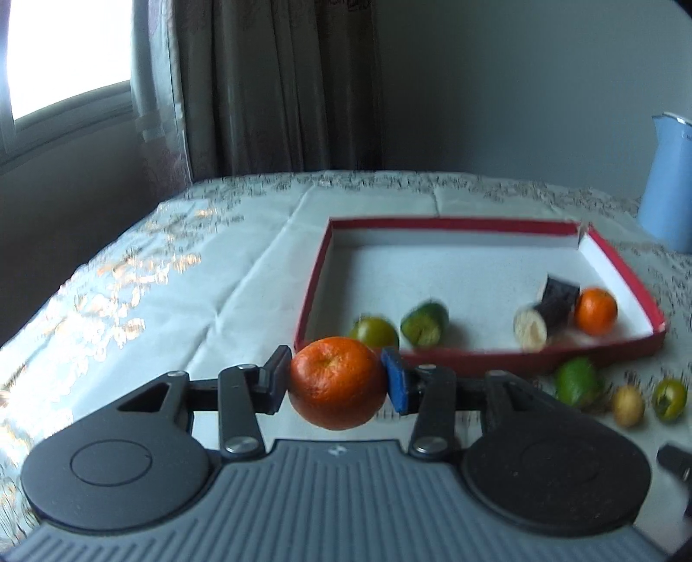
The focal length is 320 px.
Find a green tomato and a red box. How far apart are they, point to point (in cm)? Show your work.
Green tomato: at (374, 332), depth ~ 20.1 cm
Red box: at (476, 360), depth ~ 18.2 cm
Difference across the image ~ 6.4 cm
Depth difference = 20.1 - 18.2 = 1.9 cm
Straight-line distance = sqrt(difference across the image**2 + depth difference**2) = sqrt(6.4**2 + 1.9**2) = 6.7 cm
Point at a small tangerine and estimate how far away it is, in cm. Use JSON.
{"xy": [595, 310], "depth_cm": 19.8}
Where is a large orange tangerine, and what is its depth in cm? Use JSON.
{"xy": [338, 383], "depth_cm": 11.1}
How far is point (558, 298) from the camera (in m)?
0.21
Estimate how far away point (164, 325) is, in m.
0.26
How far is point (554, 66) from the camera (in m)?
0.71
